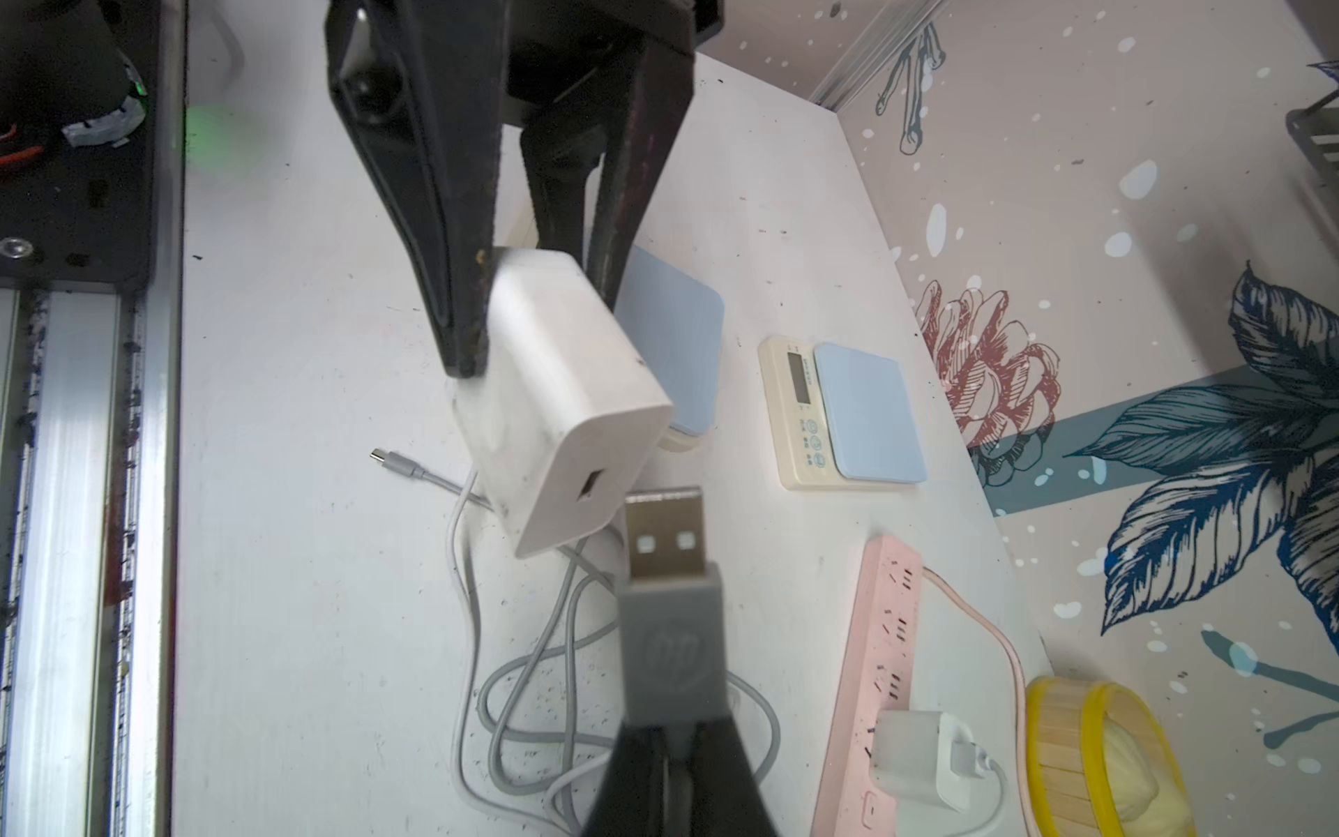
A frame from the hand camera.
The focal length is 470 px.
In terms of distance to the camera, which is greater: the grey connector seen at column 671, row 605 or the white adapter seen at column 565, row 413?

The white adapter

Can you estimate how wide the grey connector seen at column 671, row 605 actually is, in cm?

About 1.5 cm

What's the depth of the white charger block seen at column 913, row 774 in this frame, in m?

About 0.292 m

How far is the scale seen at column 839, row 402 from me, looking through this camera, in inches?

About 17.2 in

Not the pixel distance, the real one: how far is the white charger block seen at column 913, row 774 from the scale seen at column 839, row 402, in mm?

About 262 mm

